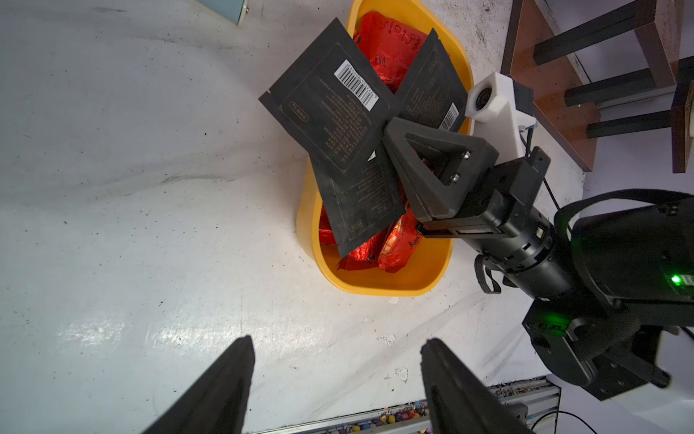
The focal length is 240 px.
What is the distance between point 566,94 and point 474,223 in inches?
22.49

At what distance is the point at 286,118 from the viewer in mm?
161

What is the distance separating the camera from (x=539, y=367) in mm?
557

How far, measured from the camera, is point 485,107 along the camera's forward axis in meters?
0.22

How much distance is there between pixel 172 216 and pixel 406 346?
30.1cm

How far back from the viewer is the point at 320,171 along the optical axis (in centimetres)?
17.5

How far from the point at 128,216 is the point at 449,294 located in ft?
1.25

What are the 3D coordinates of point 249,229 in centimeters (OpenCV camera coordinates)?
(-8.0, 1.2, 21.3)

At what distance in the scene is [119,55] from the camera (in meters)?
0.17

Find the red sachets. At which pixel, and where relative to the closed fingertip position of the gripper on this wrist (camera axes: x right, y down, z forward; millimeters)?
(394, 248), offset (52, -19, 143)

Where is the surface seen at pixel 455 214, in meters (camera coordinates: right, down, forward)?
(0.083, 0.000, 0.177)

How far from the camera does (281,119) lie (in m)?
0.16

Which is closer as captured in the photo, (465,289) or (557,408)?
(465,289)

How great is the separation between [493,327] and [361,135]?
17.16 inches

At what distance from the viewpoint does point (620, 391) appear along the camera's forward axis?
0.576 ft

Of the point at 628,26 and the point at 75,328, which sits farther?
the point at 628,26

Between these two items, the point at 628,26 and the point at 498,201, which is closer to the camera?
the point at 498,201

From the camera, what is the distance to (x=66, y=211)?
155 millimetres
